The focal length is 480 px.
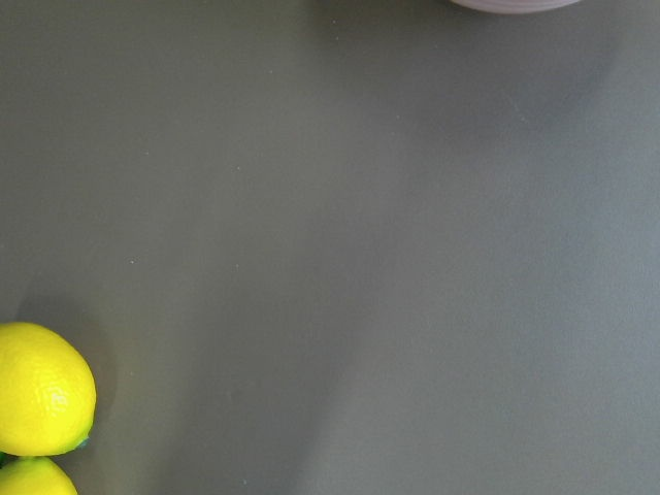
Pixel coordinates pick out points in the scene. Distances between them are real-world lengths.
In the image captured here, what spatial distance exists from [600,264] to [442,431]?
0.467 ft

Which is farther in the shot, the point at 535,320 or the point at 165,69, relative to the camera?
the point at 165,69

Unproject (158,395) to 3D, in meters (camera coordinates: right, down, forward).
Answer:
(-0.114, 0.098, 0.313)

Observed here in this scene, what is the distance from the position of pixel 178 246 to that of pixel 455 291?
18.2 cm

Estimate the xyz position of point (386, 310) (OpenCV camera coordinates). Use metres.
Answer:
(0.035, 0.041, 0.304)

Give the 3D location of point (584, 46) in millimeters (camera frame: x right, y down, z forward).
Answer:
(161, -127, 302)

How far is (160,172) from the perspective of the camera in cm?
32.1

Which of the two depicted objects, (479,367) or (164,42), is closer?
(479,367)

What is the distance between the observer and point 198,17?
0.324m

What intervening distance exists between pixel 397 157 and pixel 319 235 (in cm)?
7.2

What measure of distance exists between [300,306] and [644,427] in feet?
0.728

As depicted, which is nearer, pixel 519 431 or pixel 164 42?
pixel 519 431

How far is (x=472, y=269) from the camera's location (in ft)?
0.986

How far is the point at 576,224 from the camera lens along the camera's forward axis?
0.973 ft

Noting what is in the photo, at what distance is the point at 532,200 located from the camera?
0.983ft

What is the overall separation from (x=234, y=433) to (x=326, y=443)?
0.196 feet

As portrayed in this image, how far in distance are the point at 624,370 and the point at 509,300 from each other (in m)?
0.080

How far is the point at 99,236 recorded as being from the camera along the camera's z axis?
32.2 centimetres

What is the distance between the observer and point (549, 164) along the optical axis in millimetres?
300

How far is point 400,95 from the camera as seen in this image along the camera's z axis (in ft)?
1.017

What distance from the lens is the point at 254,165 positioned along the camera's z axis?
0.316 metres
